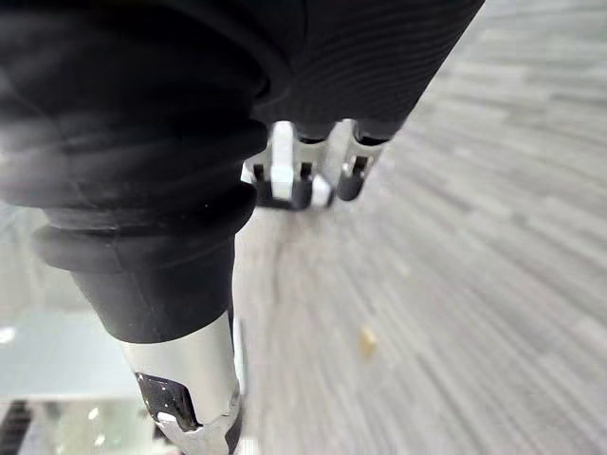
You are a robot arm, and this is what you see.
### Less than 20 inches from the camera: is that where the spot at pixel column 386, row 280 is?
no

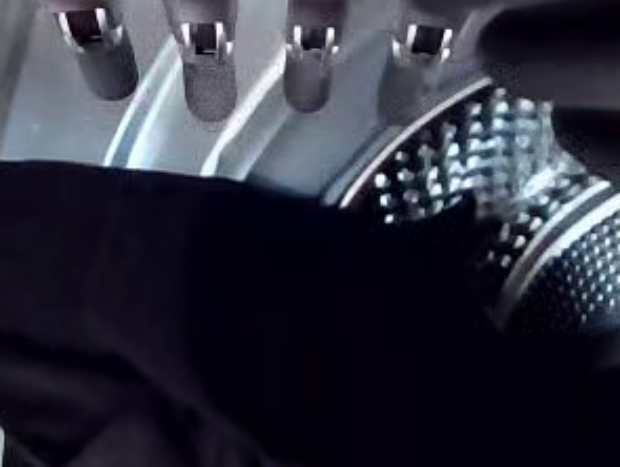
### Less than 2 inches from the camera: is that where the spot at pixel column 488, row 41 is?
no

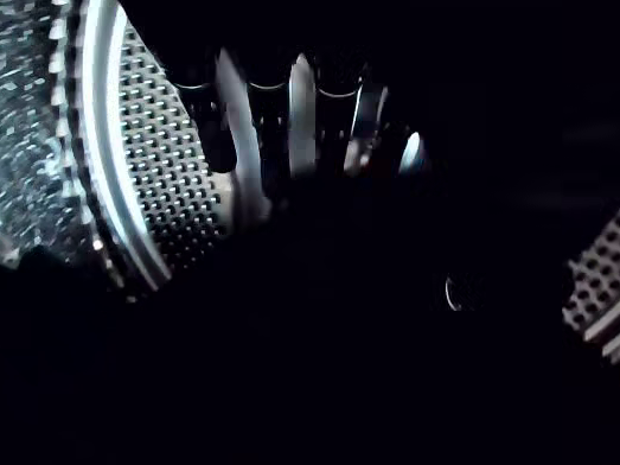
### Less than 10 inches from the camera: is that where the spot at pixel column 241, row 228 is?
yes

